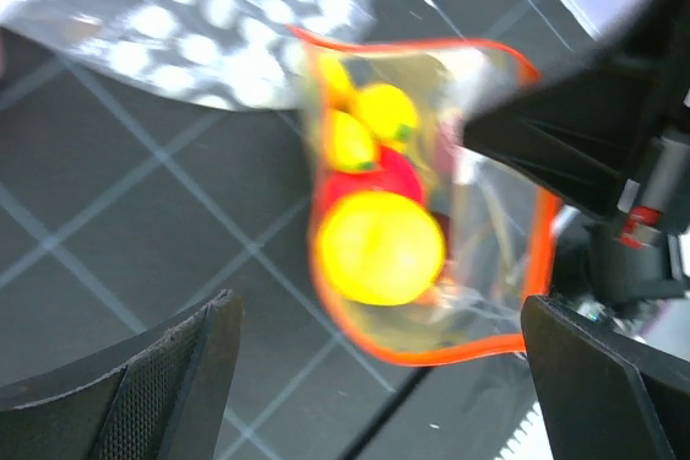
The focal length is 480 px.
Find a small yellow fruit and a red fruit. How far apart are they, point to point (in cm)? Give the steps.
Small yellow fruit: at (352, 150), depth: about 28.4 cm
Red fruit: at (396, 177), depth: about 30.2 cm
Offset across the image: about 2.9 cm
Depth offset = 30.2 - 28.4 = 1.8 cm
Distance = sqrt(offset across the image^2 + depth offset^2) = sqrt(2.9^2 + 1.8^2) = 3.4 cm
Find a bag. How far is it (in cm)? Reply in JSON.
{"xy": [432, 245], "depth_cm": 28.6}
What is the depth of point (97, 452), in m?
0.076
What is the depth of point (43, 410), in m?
0.065
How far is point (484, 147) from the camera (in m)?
0.216
